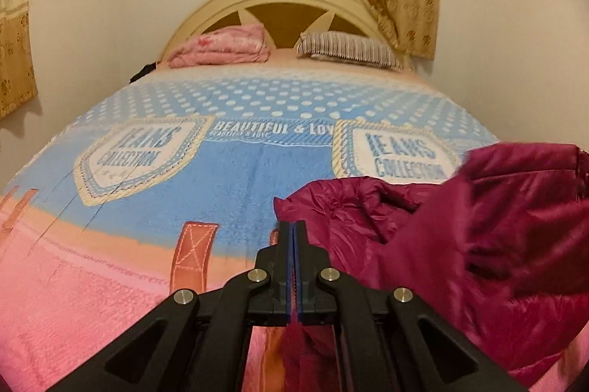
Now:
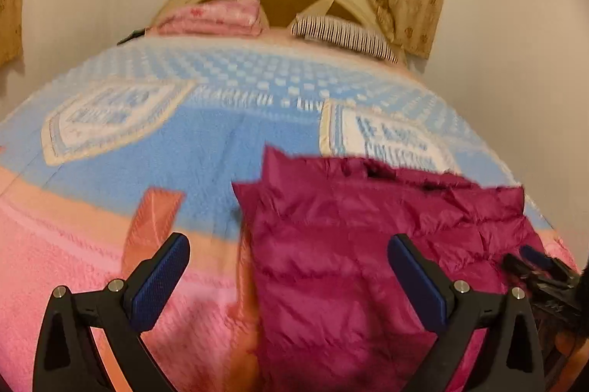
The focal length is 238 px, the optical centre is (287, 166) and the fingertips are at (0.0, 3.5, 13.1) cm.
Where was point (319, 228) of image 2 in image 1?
[339, 253]
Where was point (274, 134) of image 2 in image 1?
[291, 162]
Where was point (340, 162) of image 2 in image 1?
[351, 184]
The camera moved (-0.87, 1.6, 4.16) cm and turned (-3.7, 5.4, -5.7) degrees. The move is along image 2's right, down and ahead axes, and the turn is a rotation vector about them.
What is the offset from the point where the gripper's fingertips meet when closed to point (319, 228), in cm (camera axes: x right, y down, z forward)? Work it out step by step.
Same point in image 1: (339, 253)
Lens distortion: too large to triangulate
Depth ~ 18.8 cm
Right of the camera ~ 2.6 cm
Down from the camera ~ 5.1 cm
From the fingertips = (right, down, depth) - fingertips = (2.6, 5.1, 18.8) - (0.0, 3.5, 13.1) = (2.6, 1.6, 5.7) cm
Between the fingers? no
